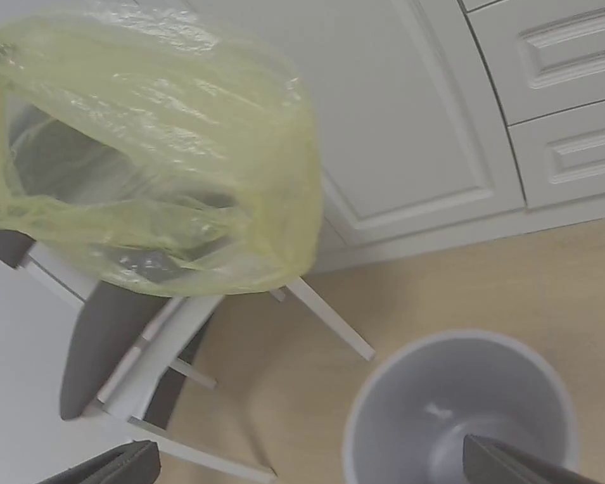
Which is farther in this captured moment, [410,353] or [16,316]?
[16,316]

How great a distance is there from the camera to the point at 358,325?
2.368 ft

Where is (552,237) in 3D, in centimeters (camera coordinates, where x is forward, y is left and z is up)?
(55.8, -49.8, 2.1)

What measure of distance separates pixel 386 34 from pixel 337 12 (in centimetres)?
7.3

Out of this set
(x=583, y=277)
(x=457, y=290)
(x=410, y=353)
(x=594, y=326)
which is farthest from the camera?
(x=457, y=290)

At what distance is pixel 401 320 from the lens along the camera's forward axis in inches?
25.94

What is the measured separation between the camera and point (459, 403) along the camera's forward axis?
15.73 inches

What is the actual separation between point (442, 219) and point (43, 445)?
3.593ft

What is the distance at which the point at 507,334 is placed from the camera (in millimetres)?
500

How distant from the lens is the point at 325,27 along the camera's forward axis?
42.7 centimetres

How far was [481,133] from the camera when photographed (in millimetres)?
478

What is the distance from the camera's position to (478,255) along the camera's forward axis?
2.121 feet

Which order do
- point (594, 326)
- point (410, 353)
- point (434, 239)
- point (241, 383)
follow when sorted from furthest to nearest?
point (241, 383) > point (434, 239) > point (594, 326) > point (410, 353)

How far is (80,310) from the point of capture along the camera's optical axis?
2.085 ft

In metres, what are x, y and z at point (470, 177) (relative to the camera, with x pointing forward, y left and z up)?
(0.545, -0.298, 0.121)

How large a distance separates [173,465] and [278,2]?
1.060 metres

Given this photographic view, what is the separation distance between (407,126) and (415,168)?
8.7 centimetres

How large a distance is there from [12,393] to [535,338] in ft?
3.699

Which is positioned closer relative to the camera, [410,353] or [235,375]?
[410,353]

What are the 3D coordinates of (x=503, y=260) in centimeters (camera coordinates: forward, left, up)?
(60.0, -40.9, -2.9)

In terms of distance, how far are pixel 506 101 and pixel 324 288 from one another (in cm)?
61.6

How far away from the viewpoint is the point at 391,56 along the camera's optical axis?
43.3 cm

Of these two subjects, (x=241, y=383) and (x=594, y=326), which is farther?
(x=241, y=383)
